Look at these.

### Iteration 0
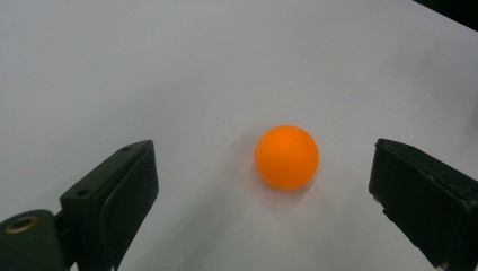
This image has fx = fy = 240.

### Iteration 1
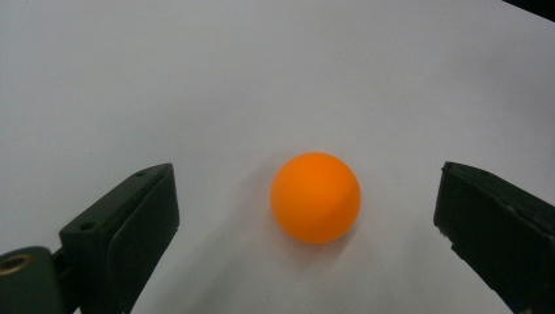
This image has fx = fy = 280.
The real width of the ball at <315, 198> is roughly 4 centimetres.
